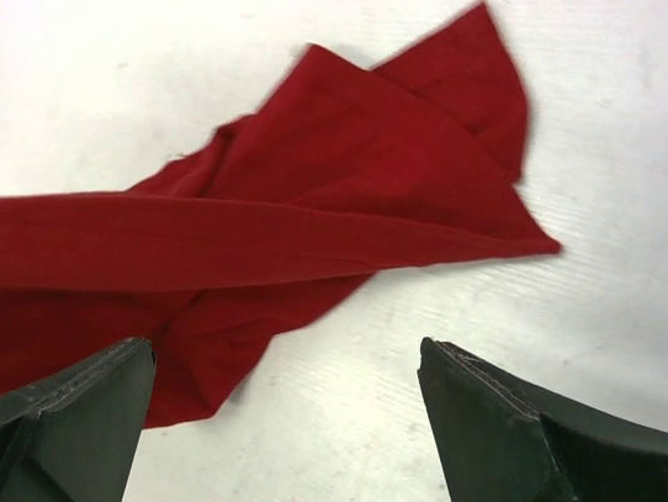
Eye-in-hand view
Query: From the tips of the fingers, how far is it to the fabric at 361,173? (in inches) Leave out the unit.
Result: 7.4
